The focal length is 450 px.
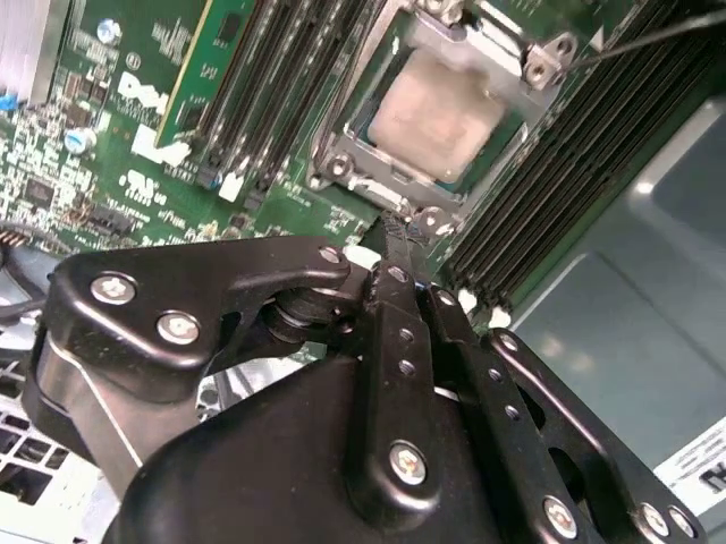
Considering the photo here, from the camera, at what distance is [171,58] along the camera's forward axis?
6.67 inches

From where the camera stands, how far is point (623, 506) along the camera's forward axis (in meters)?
0.08

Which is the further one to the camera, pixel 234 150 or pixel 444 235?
pixel 444 235

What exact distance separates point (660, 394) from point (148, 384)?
6.01 inches

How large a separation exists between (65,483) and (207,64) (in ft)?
0.62

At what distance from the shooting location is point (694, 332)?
0.472 feet

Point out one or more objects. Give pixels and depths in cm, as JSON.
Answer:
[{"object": "cpu cover", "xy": [340, 158], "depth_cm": 18.1}]

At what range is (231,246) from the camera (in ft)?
0.32

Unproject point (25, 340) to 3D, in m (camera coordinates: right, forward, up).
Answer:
(-0.178, 0.236, -0.037)

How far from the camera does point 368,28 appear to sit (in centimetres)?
16.4

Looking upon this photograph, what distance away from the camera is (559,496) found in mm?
69

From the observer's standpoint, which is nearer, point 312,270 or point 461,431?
point 461,431

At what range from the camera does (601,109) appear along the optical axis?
0.18 m

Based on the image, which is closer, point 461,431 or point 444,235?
point 461,431

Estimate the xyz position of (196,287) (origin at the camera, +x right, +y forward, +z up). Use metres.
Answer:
(-0.029, 0.080, -0.003)

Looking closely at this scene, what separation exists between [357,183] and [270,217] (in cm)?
4.3

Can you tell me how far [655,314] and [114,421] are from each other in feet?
0.56

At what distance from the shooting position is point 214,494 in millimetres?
52
